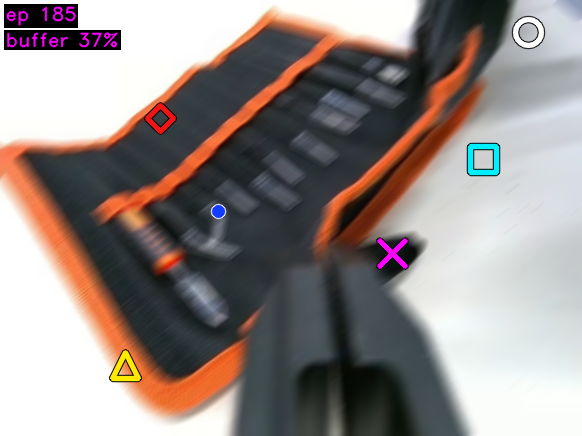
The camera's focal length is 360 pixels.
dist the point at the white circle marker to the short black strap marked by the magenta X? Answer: Roughly 16.8 centimetres.
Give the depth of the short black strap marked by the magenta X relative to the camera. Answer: It's roughly 13.7 centimetres from the lens.
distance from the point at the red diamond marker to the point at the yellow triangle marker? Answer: Roughly 13.3 centimetres in a straight line.
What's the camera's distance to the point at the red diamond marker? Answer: Close to 19.8 centimetres.
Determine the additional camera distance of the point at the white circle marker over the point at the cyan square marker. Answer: The point at the white circle marker is farther by 4.3 centimetres.
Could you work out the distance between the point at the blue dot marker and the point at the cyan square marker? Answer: Estimated: 12.0 centimetres.
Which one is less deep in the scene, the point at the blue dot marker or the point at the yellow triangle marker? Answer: That's the point at the yellow triangle marker.
